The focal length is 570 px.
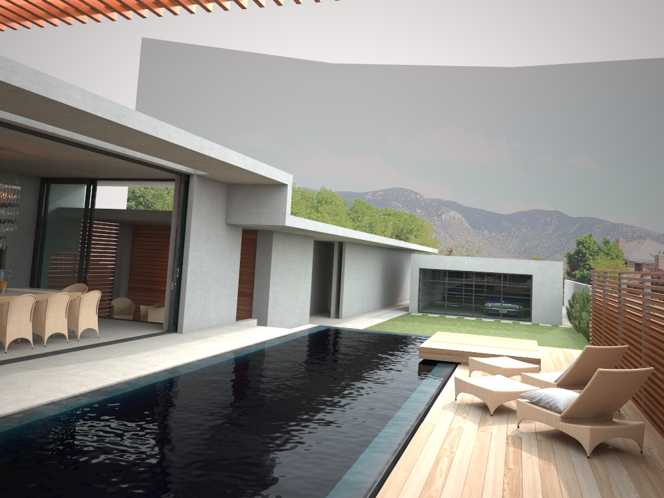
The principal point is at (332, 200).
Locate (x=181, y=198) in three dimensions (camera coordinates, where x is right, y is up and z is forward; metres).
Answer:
(-3.11, 0.04, 11.82)

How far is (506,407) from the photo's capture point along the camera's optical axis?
22.9 ft

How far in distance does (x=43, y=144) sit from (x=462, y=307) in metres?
21.3

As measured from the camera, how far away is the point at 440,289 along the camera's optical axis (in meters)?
27.1

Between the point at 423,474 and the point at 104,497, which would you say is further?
the point at 423,474

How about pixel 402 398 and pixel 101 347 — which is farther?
pixel 101 347

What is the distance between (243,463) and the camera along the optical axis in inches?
184

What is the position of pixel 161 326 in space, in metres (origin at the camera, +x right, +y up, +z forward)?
(-3.67, -2.70, 12.30)

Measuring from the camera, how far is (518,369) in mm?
8219

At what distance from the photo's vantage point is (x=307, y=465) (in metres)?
4.70

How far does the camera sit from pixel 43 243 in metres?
13.9

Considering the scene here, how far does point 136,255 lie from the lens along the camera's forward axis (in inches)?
687

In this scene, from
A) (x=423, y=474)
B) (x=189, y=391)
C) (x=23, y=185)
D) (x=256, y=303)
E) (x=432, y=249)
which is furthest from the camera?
(x=432, y=249)

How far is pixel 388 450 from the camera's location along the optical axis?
519 centimetres

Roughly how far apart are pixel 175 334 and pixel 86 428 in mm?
6248

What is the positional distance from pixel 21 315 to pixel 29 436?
14.0ft

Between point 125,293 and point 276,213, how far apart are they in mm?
7158

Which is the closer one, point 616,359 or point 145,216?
point 616,359

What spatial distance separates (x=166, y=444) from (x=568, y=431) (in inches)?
147

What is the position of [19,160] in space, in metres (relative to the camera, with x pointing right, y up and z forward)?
(-6.20, 0.80, 11.36)

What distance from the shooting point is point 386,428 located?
5.85 metres

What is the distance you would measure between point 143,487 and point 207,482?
450 mm

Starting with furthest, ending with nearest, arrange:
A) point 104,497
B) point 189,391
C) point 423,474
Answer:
point 189,391 > point 423,474 > point 104,497
